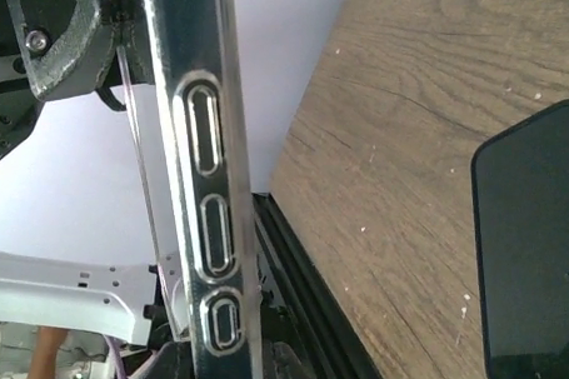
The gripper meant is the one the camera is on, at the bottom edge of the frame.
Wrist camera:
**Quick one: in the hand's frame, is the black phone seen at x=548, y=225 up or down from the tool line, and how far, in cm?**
4.8 down

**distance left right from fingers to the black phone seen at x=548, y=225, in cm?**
16.6 right

